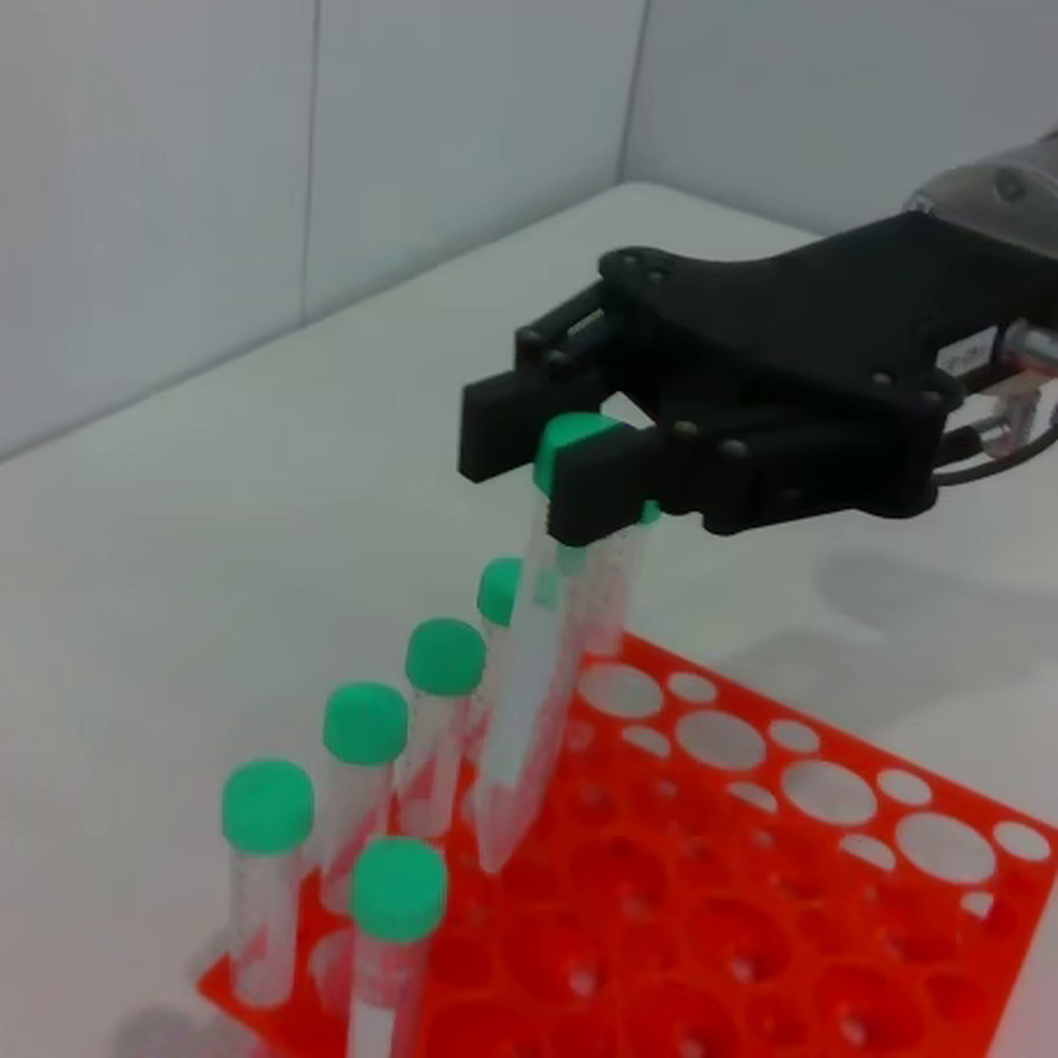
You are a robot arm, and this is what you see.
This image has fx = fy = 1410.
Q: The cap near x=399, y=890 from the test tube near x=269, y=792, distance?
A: 0.039 m
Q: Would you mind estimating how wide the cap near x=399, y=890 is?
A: 0.020 m
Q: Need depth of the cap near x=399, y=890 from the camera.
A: 0.300 m
